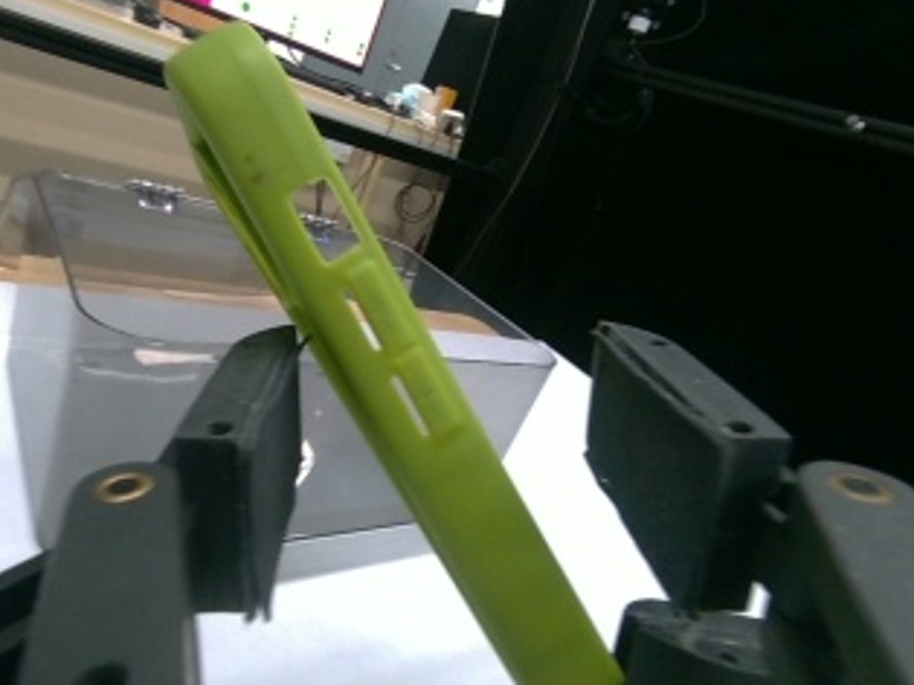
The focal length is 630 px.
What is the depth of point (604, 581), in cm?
33.6
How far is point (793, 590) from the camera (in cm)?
6.8
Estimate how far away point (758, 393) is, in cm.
120.6
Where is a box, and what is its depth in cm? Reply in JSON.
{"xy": [143, 294], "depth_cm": 36.7}
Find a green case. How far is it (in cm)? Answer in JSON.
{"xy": [259, 146], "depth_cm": 8.5}
